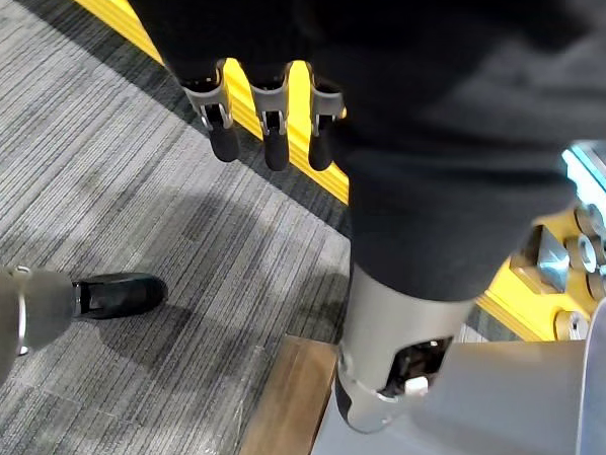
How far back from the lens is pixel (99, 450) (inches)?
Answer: Its depth is about 18 inches.
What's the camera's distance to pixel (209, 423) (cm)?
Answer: Around 51 centimeters.
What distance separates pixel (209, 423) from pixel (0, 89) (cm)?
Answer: It comes to 65 centimeters.
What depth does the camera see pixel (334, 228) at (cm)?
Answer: Approximately 72 centimeters.
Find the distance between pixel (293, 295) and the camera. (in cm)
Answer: Its depth is about 62 centimeters.
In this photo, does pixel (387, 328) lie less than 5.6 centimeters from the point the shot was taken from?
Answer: No.
